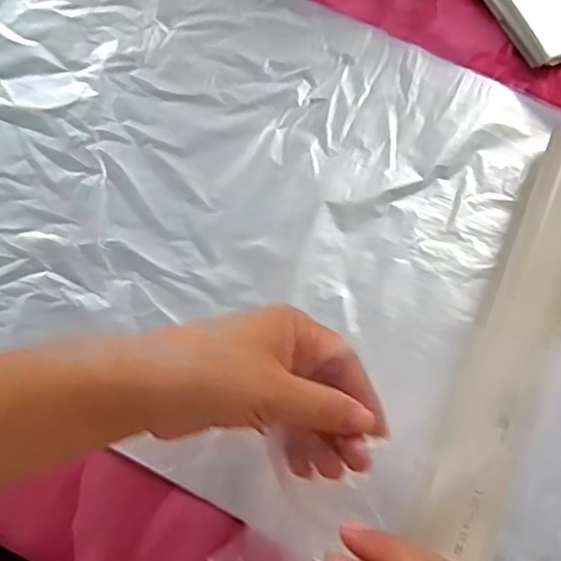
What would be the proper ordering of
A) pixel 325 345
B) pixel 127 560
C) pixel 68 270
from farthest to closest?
pixel 68 270
pixel 127 560
pixel 325 345

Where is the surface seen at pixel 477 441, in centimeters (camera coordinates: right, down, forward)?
(10.1, 8.2, 33.2)

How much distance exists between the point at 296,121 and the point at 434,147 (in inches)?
3.55

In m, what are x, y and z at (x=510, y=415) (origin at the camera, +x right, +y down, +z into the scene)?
(0.117, 0.069, 0.329)

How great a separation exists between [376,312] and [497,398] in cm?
8.3

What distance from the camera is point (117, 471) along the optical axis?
1.200ft

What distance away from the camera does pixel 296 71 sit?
418mm

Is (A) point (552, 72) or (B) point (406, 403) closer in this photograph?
(B) point (406, 403)

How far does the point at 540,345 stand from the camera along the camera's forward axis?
34.9 centimetres

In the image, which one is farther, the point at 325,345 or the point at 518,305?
the point at 518,305

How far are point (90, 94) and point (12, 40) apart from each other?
0.069 meters

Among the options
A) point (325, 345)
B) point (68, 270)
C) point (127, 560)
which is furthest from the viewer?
point (68, 270)

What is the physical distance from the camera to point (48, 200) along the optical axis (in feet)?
1.305

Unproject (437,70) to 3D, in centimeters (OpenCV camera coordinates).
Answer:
(10.3, -13.8, 41.3)

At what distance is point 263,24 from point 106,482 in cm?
30.1

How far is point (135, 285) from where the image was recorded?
386mm

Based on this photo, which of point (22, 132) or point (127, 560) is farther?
point (22, 132)

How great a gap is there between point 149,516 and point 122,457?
0.114 feet

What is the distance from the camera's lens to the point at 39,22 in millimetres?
425

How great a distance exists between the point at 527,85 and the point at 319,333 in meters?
0.233

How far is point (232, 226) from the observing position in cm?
39.6

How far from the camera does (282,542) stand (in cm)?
34.0

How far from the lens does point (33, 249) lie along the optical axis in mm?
392
